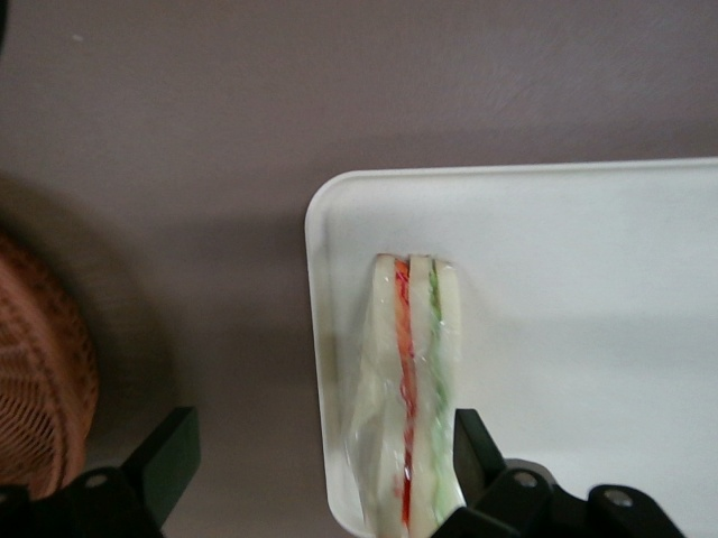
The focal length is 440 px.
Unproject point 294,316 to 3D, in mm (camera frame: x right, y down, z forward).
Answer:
(-46, 28, 297)

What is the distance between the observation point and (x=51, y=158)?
0.289m

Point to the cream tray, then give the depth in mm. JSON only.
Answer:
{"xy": [585, 280], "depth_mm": 261}

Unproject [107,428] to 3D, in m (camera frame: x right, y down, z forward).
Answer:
(-0.203, 0.123, 0.344)

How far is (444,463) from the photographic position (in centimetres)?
24.2

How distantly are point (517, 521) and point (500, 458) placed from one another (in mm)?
28

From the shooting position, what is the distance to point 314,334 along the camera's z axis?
0.288 m

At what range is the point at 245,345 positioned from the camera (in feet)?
1.010

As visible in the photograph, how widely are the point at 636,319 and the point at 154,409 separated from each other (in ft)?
1.125

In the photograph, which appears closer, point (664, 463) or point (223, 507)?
point (664, 463)

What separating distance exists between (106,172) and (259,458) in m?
0.234

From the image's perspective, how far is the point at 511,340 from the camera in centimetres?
27.8

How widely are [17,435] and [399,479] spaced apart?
1.006ft

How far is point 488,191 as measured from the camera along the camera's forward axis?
0.255m

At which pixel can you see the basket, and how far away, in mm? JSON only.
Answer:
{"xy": [39, 380], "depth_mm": 261}

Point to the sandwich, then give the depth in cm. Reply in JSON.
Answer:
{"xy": [410, 392], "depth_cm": 25.3}

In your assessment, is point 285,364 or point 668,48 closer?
point 668,48

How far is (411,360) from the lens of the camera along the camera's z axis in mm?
258

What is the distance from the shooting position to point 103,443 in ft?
1.145

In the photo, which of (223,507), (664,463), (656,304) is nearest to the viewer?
(656,304)
